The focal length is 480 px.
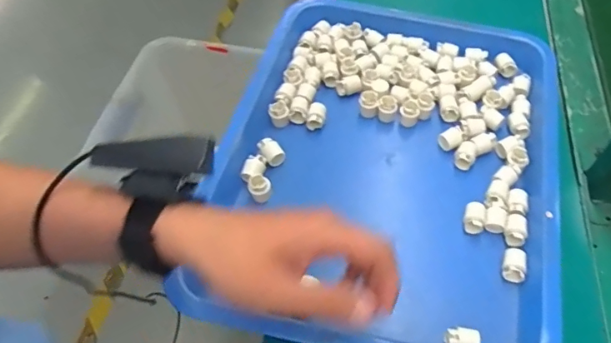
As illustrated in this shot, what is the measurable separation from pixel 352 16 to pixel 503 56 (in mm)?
202

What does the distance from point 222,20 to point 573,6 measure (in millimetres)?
1445

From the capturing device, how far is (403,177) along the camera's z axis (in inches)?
19.97

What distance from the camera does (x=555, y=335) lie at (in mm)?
366

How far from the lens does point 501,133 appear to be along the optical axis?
1.762ft

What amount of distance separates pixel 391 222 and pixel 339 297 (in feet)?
0.704

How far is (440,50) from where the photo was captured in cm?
59.8

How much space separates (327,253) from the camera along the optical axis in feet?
0.952

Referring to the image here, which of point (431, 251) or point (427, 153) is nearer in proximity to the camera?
point (431, 251)

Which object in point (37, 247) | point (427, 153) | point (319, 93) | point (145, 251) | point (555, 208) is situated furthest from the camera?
point (319, 93)

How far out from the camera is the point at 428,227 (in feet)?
1.561

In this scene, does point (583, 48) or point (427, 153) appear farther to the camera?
point (583, 48)

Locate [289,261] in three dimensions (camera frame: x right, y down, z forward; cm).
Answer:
(-0.9, 5.4, 29.0)

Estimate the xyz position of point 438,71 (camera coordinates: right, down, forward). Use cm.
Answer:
(16.4, -12.4, 58.3)

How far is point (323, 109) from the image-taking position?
547 millimetres

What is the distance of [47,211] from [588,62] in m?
0.627

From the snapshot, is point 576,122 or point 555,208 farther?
point 576,122

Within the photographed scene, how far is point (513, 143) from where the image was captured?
0.505 m

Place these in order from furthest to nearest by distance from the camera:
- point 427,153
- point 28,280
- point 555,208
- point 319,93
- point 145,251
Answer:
point 28,280, point 319,93, point 427,153, point 555,208, point 145,251

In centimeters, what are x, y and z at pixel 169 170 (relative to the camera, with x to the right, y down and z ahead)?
(-8.5, -0.1, 31.8)

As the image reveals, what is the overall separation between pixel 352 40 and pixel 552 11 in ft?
1.020

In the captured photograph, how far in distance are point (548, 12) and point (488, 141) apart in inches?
11.80

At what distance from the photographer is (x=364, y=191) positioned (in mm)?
506
